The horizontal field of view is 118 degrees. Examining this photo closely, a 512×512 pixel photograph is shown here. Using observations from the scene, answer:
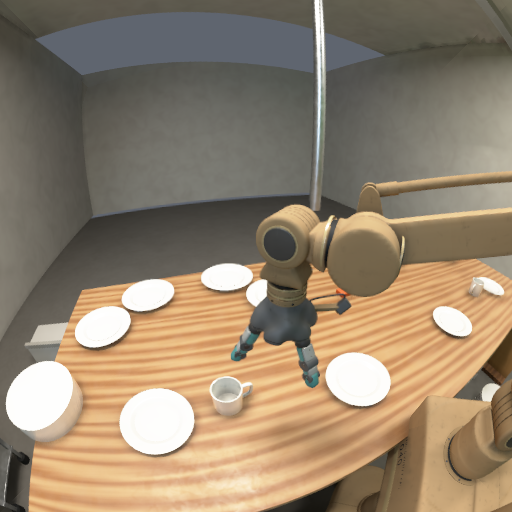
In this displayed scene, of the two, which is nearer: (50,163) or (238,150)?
(50,163)

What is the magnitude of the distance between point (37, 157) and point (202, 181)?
426.4 cm

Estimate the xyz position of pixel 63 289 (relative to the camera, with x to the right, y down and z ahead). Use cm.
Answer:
(-252.8, 44.0, 257.2)

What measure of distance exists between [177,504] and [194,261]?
10.184 feet

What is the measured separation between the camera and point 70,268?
3.078 meters

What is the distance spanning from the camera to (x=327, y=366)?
0.748 meters

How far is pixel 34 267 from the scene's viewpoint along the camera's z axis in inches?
103.49

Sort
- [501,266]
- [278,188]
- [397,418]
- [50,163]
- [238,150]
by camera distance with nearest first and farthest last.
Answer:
1. [397,418]
2. [501,266]
3. [50,163]
4. [238,150]
5. [278,188]

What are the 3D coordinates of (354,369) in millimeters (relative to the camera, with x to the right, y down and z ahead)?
(325, 375, 721)

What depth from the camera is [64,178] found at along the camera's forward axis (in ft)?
12.595

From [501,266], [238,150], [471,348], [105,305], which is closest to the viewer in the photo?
[471,348]

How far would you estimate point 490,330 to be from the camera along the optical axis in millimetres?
777

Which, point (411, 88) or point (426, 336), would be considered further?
point (411, 88)

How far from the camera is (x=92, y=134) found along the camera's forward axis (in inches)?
189.82

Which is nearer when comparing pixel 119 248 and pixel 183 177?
pixel 119 248

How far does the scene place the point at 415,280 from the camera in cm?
121.8

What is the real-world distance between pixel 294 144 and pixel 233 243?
446.4 centimetres

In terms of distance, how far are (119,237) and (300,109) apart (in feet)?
19.407

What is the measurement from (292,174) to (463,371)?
281.29 inches

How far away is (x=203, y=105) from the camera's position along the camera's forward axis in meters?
5.508

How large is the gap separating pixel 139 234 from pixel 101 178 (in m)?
2.670

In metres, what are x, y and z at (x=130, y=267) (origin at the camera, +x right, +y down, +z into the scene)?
(-1.740, 0.159, 3.154)

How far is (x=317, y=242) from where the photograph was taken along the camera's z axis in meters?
0.276
